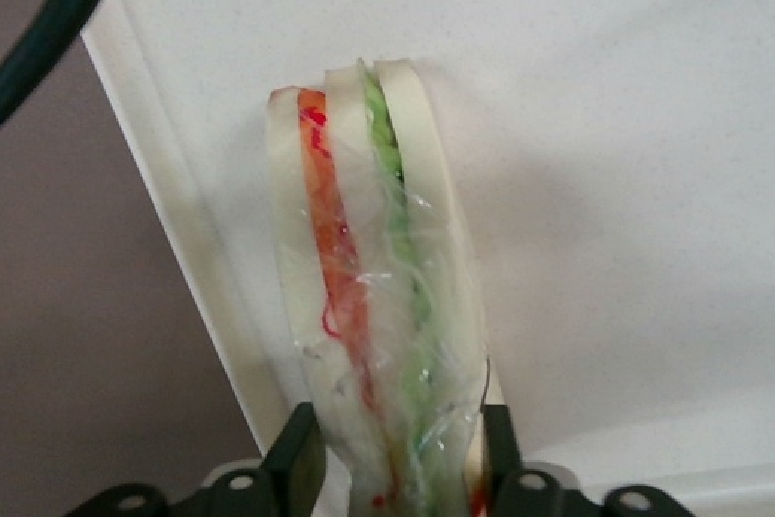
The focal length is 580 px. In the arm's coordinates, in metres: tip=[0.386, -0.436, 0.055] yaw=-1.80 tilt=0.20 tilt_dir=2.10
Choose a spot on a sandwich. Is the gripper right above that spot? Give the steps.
Sandwich: pixel (370, 313)
Where the gripper would land: (405, 431)
Gap right in the picture ≈ -0.004 m
Gap up in the picture ≈ 0.043 m
Picture right, in the arm's axes = (cos(yaw), sin(yaw)) = (cos(-1.80), sin(-1.80)) = (-0.227, -0.974)
Picture up, in the arm's axes = (-sin(yaw), cos(yaw)) = (0.974, -0.227)
Move = gap right * picture right + gap up * picture up = -0.004 * (-0.227, -0.974) + 0.043 * (0.974, -0.227) = (0.043, -0.006) m
Goal = tip + move = (0.386, -0.436) + (0.043, -0.006) = (0.429, -0.442) m
Distance to move = sqrt(0.043^2 + (-0.006)^2) = 0.043 m
Lined up (within 0.02 m)? 0.043 >= 0.02, so no
